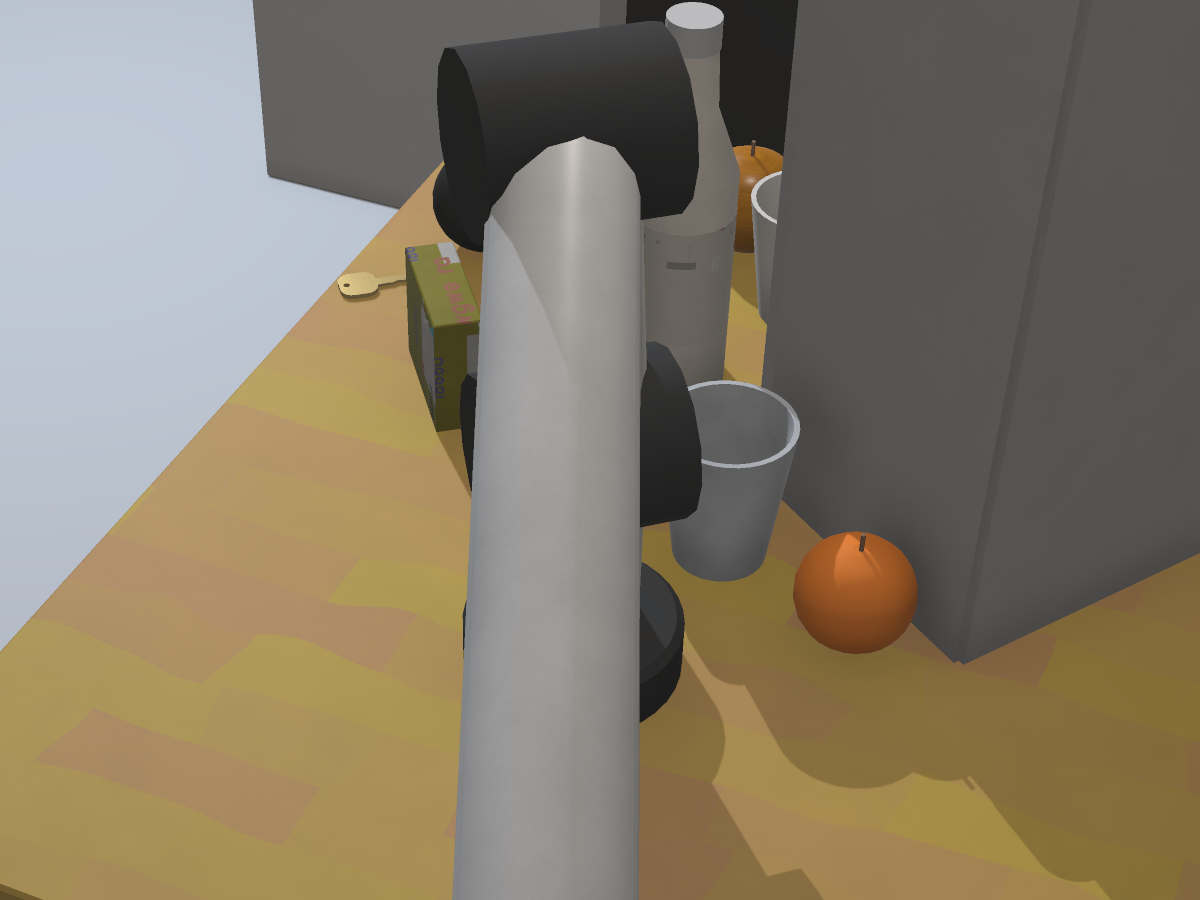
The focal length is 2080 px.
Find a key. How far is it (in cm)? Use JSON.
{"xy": [365, 284], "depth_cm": 127.8}
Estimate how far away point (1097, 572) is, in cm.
106.2
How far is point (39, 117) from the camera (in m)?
3.198
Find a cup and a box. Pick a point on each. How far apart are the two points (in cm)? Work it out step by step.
Cup: at (736, 490), depth ~ 103.2 cm
Box: at (441, 328), depth ~ 112.8 cm
Difference across the image ~ 17.6 cm
Depth difference = 112.8 - 103.2 = 9.6 cm
Total distance = sqrt(difference across the image**2 + depth difference**2) = sqrt(17.6**2 + 9.6**2) = 20.0 cm
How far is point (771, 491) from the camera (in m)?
1.045
